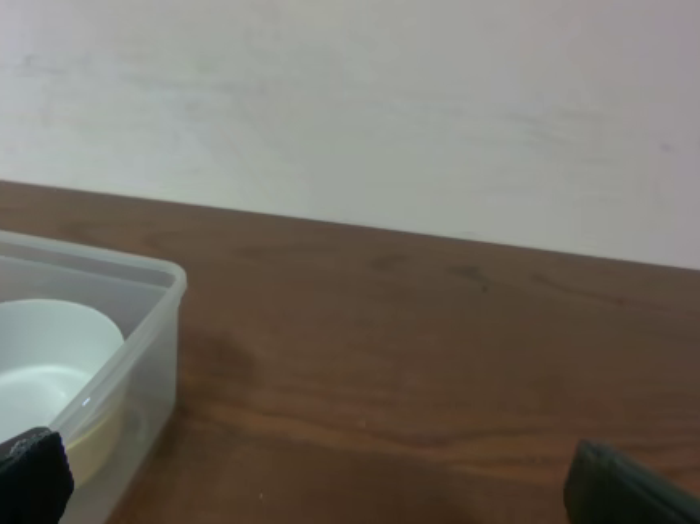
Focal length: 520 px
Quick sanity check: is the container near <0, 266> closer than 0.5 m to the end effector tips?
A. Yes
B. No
A. Yes
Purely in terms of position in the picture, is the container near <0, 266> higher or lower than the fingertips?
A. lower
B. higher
B. higher
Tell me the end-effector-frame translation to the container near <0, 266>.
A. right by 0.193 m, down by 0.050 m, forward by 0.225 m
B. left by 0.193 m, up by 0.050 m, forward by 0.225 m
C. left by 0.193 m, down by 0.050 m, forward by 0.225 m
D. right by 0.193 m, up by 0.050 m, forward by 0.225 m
C. left by 0.193 m, down by 0.050 m, forward by 0.225 m
